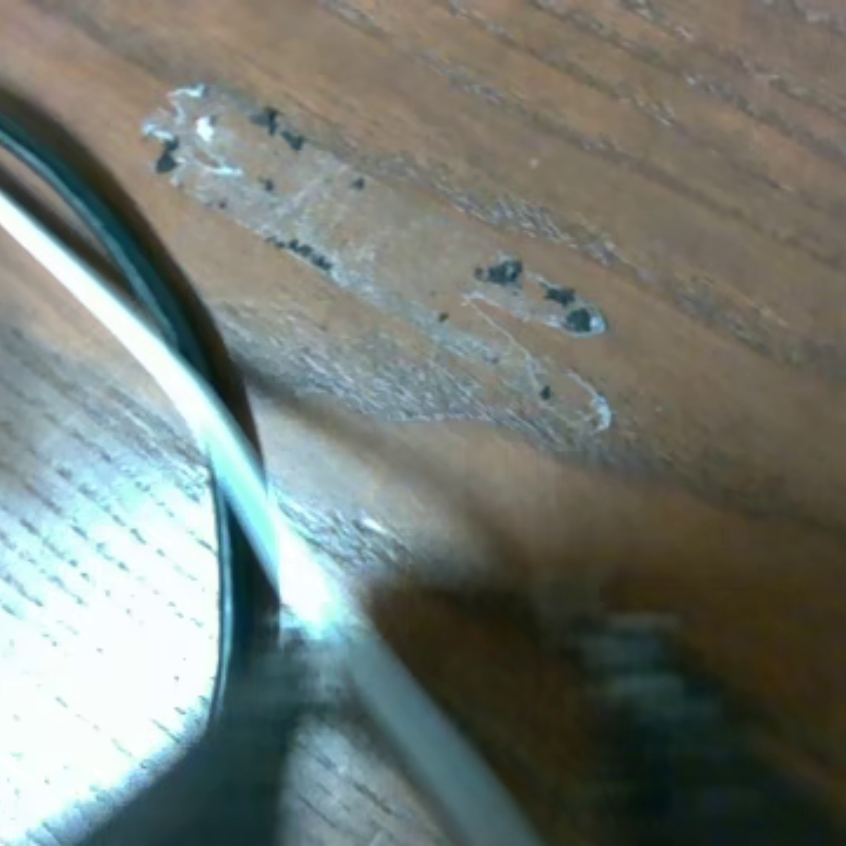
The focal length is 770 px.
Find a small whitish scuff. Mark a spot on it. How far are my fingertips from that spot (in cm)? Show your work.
Where the fingertips would meet: pixel (440, 699), depth ~ 9.5 cm
Small whitish scuff: pixel (431, 266), depth ~ 10.7 cm
Ahead = object depth - fingertip depth = 10.7 - 9.5 = 1.2 cm
Right of the fingertips ~ -0.1 cm
Down from the fingertips ~ -5.6 cm
Distance = sqrt(ahead**2 + right**2 + down**2) = sqrt(1.2**2 + (-0.1)**2 + (-5.6)**2) = 5.7 cm
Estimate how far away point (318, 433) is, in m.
0.11
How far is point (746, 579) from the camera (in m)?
0.10
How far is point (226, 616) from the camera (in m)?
0.11
